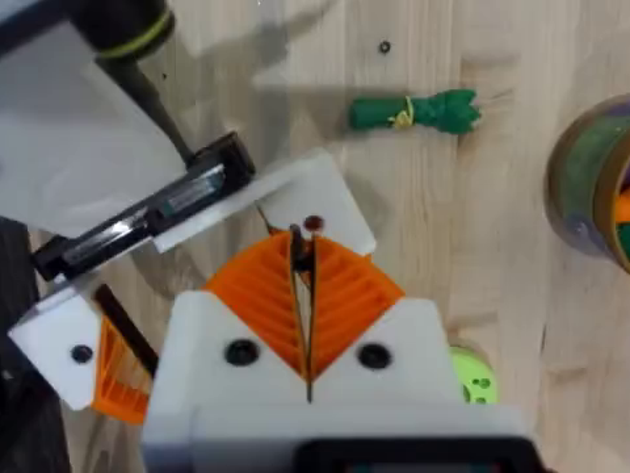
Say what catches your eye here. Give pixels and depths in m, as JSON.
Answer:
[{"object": "bucket", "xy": [591, 184], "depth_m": 0.344}, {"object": "lime-green disc", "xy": [473, 375], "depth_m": 0.435}, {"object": "green vegetable", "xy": [415, 112], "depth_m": 0.372}, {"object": "small dark screw", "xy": [386, 47], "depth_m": 0.376}, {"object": "white holder", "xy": [322, 197], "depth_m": 0.223}]

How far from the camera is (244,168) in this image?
0.206 meters

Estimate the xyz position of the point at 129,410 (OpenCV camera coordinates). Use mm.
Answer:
(-98, 92, 252)

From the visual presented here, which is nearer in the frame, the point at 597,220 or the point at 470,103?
the point at 597,220

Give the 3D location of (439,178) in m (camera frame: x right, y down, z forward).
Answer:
(0.104, -0.049, 0.408)

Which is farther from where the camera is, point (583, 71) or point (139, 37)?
point (583, 71)

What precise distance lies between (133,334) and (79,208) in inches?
3.79

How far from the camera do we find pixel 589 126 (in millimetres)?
375

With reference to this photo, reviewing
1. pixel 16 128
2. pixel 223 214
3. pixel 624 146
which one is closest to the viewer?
pixel 16 128

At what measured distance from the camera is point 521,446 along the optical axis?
9.6 centimetres

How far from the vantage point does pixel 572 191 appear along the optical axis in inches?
14.50

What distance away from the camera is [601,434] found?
1.600ft

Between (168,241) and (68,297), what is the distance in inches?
2.48

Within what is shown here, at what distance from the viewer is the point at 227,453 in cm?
9.4

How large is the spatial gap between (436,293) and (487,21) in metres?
0.228

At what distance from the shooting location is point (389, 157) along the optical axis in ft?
1.313

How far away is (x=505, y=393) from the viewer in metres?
0.467

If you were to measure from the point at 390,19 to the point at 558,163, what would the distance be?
0.179 m
